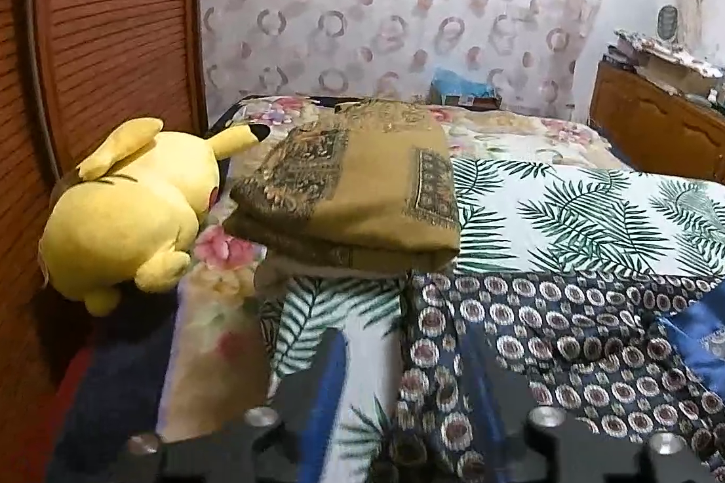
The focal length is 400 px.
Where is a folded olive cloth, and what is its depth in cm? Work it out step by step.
Pixel: (352, 194)
Edge pixels: (234, 207), (453, 178)
Size in pixels = √((453 - 234)² + (207 - 178)²) = 221 px
Actual size ≈ 16.8 cm
Distance = focal length · actual size / size in pixels = 400 · 16.8 / 221 = 30.4 cm
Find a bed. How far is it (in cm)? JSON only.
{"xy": [608, 221], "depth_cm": 39.5}
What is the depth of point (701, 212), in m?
0.44
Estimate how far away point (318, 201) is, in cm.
27.3
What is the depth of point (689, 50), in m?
1.66
